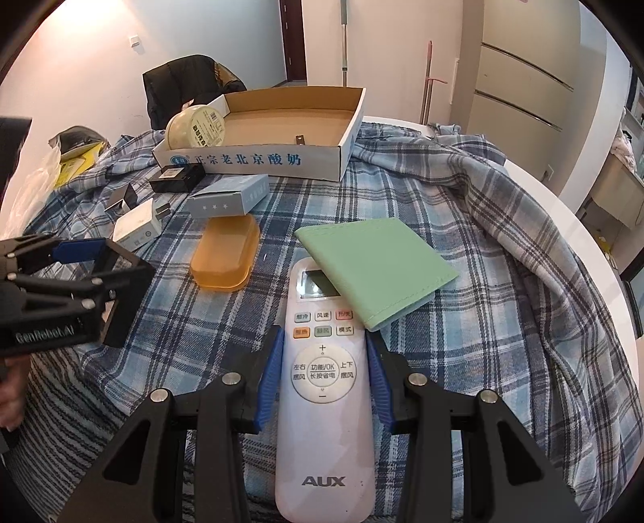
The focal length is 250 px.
Query: Has point (504, 285) got more than 11 cm of space between it and the camera? Yes or no?
Result: yes
Query: How far from the camera would you say point (370, 404) is?
Result: 9.1 cm
Query: With point (140, 330) as zero, what's the depth of point (370, 181)?
Result: 8.3 cm
